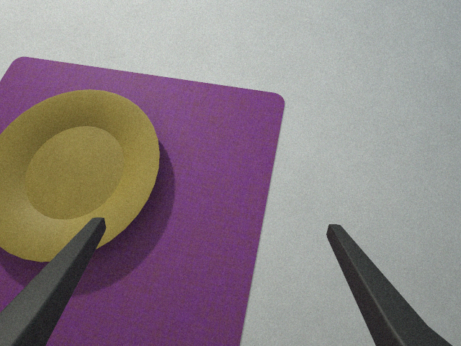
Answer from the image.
> The plate located at (67, 172) vs the surface at (314, 36): is the first one farther from the camera? Answer yes or no.
No.
> If you measured straight from the plate located at (67, 172) to the surface at (398, 179) with a ruler, what would you get?
30.3 cm.
> Compute the depth of the surface at (398, 179) in camera coordinates.
25.8 cm.
> Tell me if the surface at (128, 73) is beyond 20 cm from the camera. Answer yes or no.
Yes.
> For my depth test, please say which of the surface at (34, 47) and the surface at (409, 87) is the farther object.
The surface at (34, 47).
> Looking at this photo, is the surface at (126, 288) farther from the camera than the surface at (326, 87)? Answer yes or no.
No.
> How far apart are the surface at (128, 73) and the surface at (34, 47) in real space, point to point?
13.4 cm.
